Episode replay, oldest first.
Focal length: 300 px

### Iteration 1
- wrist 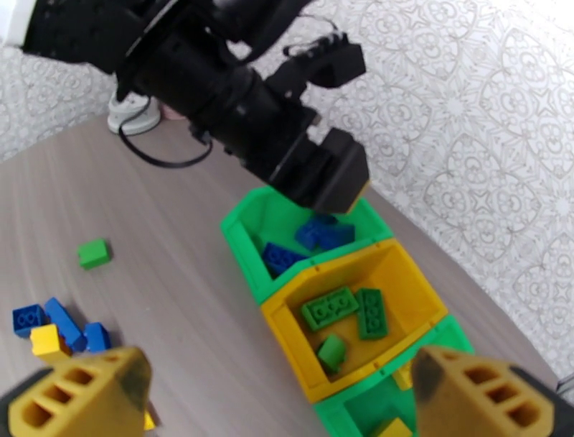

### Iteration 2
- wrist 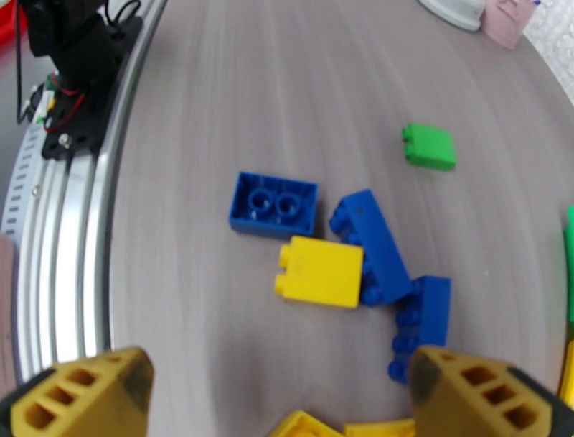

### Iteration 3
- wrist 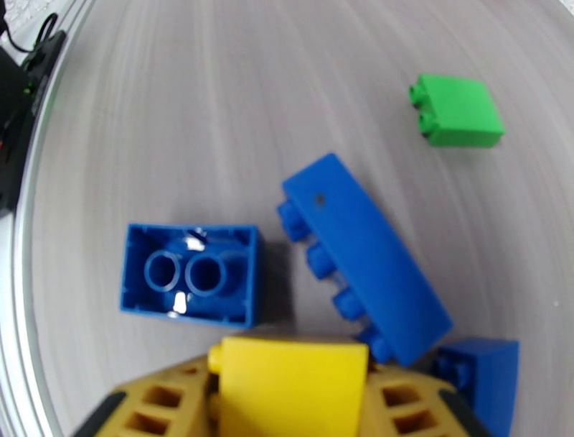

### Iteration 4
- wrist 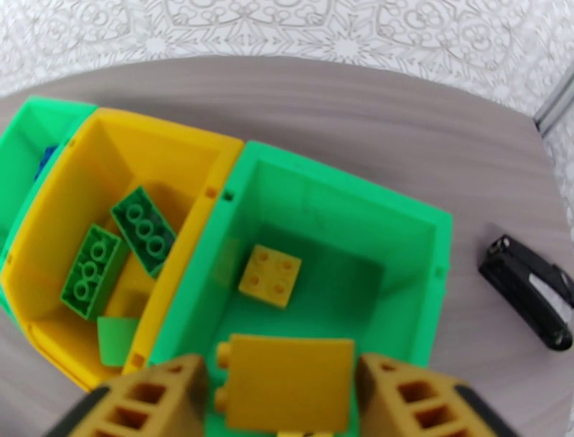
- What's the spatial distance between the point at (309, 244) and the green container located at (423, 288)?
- Roughly 9.6 centimeters.
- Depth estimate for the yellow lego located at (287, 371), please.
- Roughly 7.9 centimeters.
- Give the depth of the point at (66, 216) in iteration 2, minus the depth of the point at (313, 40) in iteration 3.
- 4.3 centimeters.
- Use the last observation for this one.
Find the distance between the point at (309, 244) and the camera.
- Roughly 21.2 centimeters.
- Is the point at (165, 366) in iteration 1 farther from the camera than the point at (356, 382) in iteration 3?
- Yep.
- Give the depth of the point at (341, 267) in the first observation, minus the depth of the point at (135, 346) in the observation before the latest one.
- 20.8 centimeters.
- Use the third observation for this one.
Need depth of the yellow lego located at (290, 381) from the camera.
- Roughly 6.1 centimeters.
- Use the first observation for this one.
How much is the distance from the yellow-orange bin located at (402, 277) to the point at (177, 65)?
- Roughly 32.8 centimeters.
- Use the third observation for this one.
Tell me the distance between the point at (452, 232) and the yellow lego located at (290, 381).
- Roughly 8.6 centimeters.
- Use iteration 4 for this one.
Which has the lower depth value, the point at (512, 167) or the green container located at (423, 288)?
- The green container located at (423, 288).
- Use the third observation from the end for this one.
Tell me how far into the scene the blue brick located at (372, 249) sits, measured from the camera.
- Roughly 15.5 centimeters.
